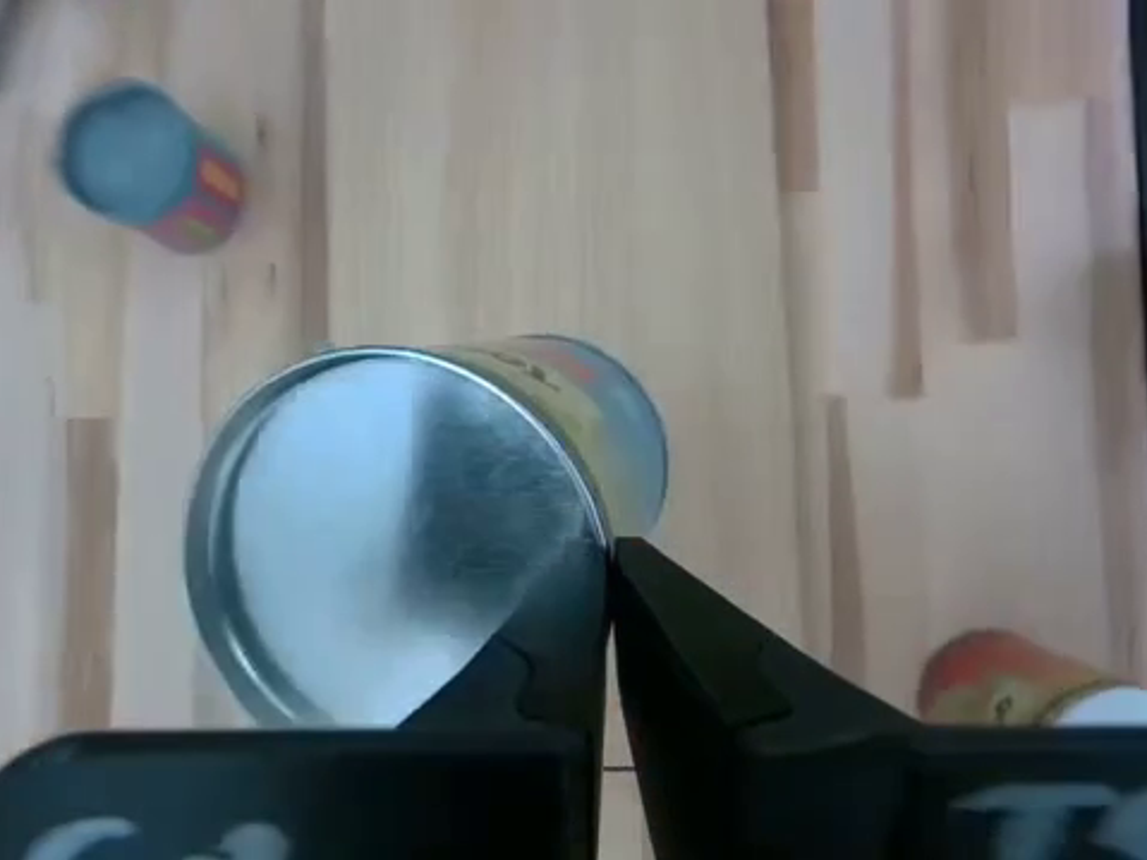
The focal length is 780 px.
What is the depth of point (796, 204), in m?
0.372
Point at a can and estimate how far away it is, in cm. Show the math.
Position in the image: (152, 171)
Edge pixels: (110, 218), (195, 121)
Apparent size = sqrt((195 - 110)^2 + (218 - 121)^2) = 129 px
Real size: about 5.9 cm
Distance from the camera = focal length * real size / apparent size = 780 * 5.9 / 129 = 35.7 cm
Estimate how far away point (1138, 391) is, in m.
0.351
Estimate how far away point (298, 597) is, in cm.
13.0
